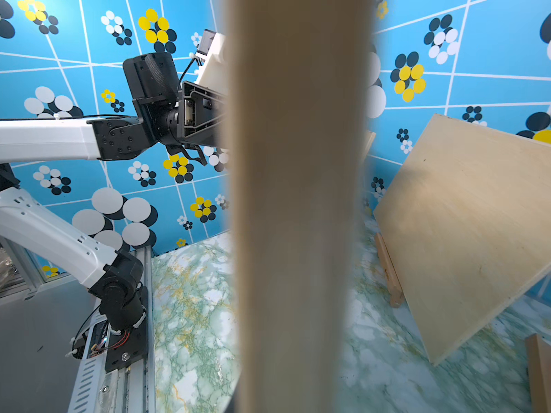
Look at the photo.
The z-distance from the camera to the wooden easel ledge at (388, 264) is 52.8 cm.
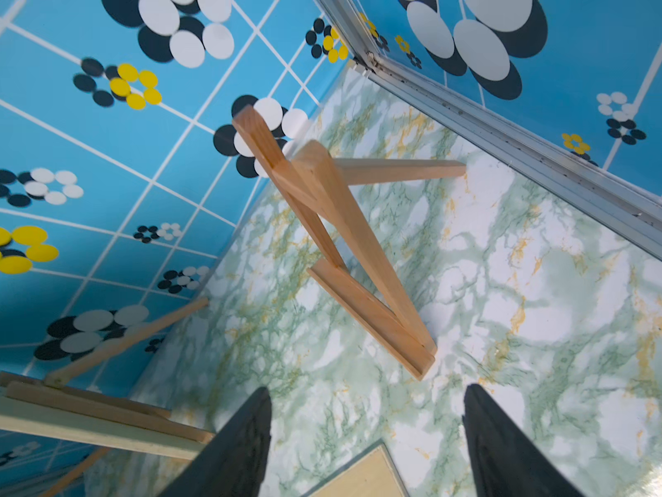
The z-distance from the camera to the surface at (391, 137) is 40.5 cm.
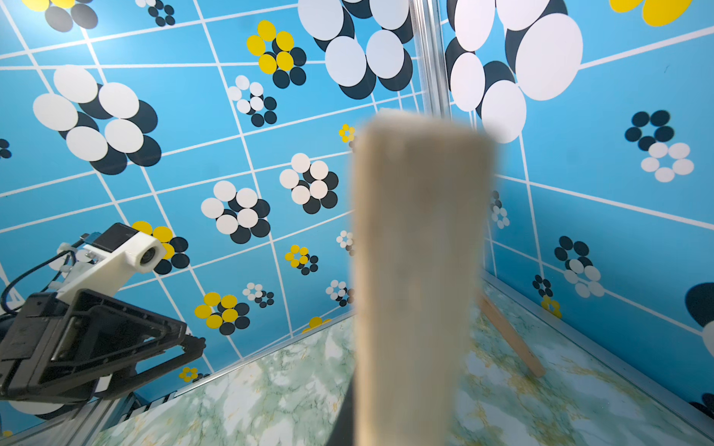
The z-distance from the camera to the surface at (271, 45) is 42.7 cm.
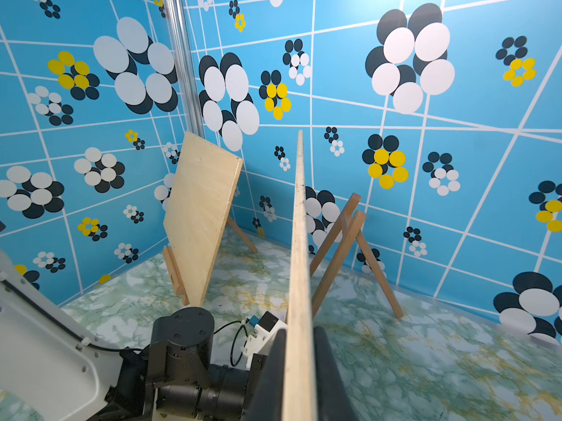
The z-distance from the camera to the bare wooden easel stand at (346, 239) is 38.8 cm.
